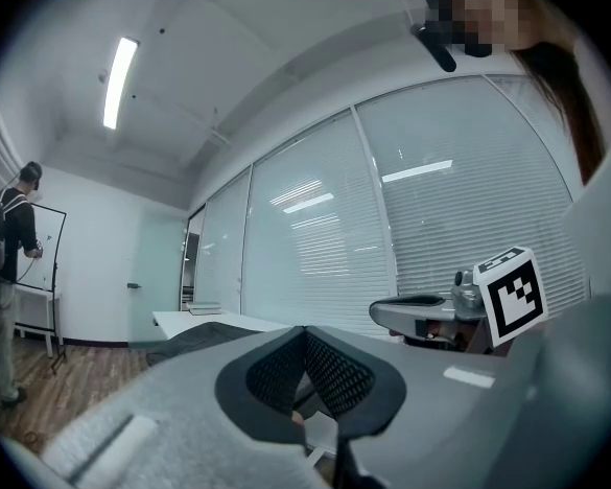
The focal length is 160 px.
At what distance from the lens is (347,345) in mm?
76

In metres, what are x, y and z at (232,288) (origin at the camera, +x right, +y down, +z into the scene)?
(-0.648, 0.391, 1.292)

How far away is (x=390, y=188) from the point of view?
746 millimetres

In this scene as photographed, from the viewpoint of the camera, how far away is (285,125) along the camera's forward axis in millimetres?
1407

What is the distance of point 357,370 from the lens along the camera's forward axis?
6.0cm

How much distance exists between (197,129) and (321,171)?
2510 millimetres

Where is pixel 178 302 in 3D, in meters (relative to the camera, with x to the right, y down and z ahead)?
(-2.276, 1.020, 2.256)

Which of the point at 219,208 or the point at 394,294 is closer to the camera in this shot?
the point at 394,294

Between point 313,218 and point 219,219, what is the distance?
1341 millimetres

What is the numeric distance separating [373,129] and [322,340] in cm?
121.2

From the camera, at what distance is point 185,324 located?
0.70 metres

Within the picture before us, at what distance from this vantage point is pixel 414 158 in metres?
0.69

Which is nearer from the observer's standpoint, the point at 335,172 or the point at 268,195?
the point at 335,172

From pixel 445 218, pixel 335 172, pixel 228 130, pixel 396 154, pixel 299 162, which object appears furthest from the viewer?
pixel 228 130

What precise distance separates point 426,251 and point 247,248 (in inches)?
48.96

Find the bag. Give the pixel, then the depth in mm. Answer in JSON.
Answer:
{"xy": [206, 336], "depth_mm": 423}

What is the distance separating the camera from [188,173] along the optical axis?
2711mm

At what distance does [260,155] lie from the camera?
148.7cm
